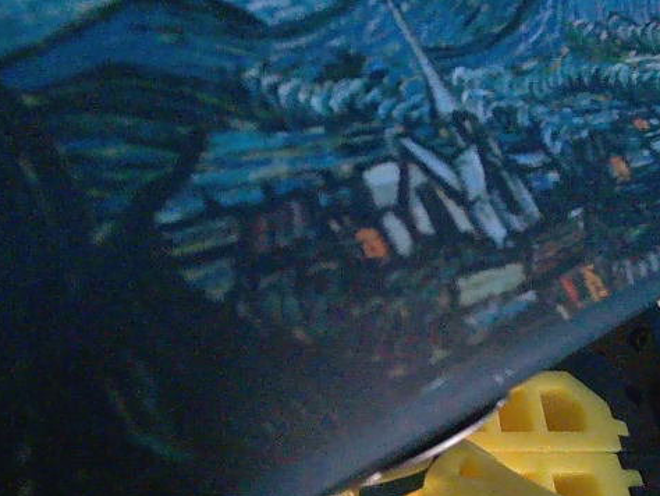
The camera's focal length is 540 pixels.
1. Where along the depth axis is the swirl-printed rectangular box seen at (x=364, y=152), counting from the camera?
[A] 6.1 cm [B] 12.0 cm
[A]
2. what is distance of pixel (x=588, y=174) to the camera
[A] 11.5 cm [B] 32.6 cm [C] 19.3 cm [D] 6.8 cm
[D]
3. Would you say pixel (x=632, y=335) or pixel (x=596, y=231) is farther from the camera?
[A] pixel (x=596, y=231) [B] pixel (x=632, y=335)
[B]
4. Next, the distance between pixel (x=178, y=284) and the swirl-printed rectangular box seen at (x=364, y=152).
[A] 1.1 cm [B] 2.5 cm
[B]
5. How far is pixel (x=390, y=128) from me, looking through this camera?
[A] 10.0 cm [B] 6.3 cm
[B]
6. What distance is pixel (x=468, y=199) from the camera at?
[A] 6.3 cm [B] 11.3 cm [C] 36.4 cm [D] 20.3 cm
[A]
